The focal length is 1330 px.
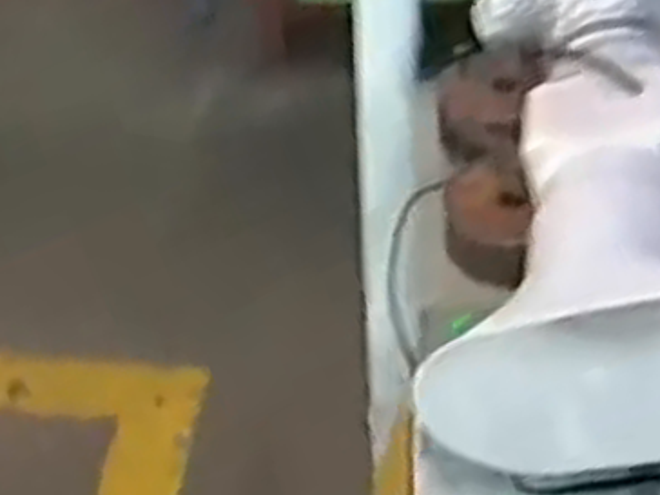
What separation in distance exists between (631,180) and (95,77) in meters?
2.10

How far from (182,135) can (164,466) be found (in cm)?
101.1

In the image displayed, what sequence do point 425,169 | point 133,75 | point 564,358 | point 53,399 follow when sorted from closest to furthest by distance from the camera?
point 564,358 → point 425,169 → point 53,399 → point 133,75

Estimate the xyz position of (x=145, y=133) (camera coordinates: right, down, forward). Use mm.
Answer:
(-373, -229, 2684)

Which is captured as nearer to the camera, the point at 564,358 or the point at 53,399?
the point at 564,358

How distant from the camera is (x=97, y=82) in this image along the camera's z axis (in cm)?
262.1

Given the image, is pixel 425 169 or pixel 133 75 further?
pixel 133 75

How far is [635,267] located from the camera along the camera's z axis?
585 millimetres

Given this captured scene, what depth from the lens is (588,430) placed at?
0.67 meters

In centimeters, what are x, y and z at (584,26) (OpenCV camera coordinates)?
(13.3, -11.6, 71.6)

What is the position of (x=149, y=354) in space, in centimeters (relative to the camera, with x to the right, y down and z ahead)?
(-38.5, 22.8, 280.1)

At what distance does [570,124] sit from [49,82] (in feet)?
6.73

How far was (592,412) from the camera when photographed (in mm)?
664

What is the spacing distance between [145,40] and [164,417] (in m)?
0.99

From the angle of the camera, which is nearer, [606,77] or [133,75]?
[606,77]

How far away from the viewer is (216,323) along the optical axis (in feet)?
9.26

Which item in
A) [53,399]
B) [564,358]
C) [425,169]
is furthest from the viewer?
[53,399]

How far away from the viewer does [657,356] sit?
25.18 inches

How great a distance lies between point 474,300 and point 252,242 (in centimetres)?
206.7

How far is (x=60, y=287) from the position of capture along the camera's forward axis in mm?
2709

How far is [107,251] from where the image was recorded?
2726 mm

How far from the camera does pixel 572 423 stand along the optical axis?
0.67 metres

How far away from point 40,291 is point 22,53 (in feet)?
1.57
